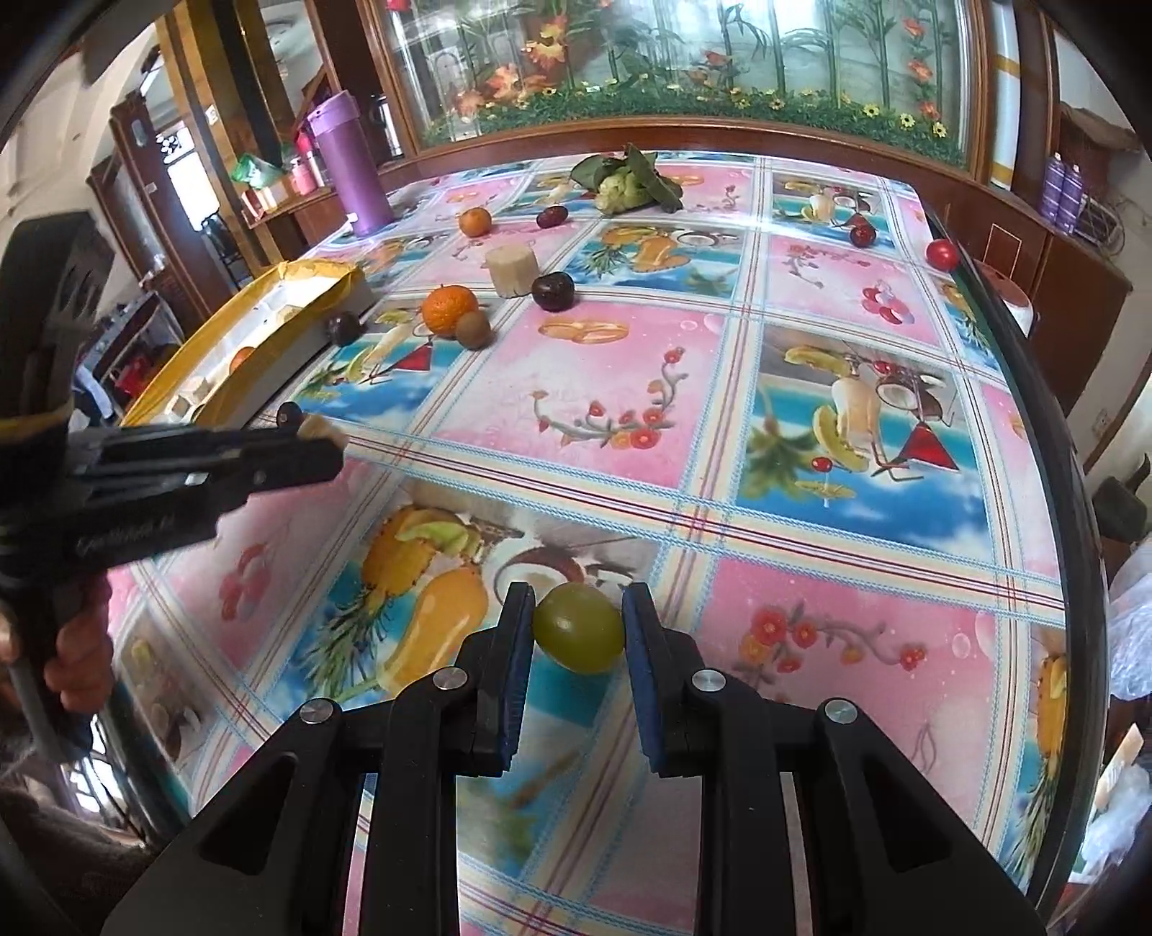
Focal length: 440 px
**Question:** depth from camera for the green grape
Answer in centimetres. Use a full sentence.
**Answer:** From the viewpoint of this photo, the green grape is 11.0 cm away.

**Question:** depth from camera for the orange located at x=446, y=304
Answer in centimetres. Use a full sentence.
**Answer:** From the viewpoint of this photo, the orange located at x=446, y=304 is 24.3 cm away.

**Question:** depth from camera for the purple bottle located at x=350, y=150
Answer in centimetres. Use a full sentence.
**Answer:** From the viewpoint of this photo, the purple bottle located at x=350, y=150 is 40.3 cm away.

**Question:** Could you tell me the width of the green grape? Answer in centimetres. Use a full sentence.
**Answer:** The green grape has a width of 2.5 cm.

